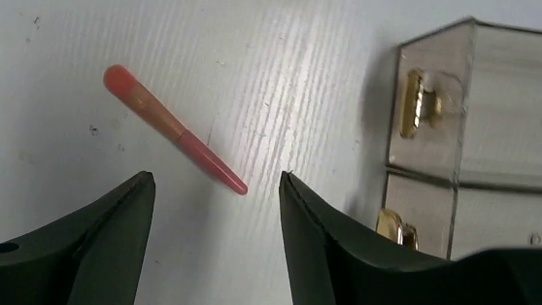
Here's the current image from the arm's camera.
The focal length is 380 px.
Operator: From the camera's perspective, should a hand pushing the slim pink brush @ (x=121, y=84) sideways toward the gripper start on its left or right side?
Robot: left
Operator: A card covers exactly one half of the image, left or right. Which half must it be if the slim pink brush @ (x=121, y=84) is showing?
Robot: right
